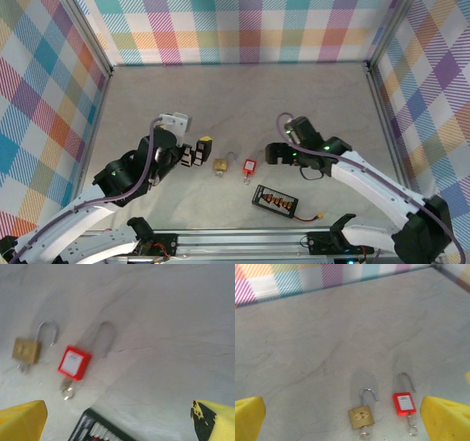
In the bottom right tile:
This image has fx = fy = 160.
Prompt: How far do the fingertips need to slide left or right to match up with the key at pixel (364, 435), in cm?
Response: Right 4.7 centimetres

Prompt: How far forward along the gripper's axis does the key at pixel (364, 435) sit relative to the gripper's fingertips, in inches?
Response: 5.5 inches

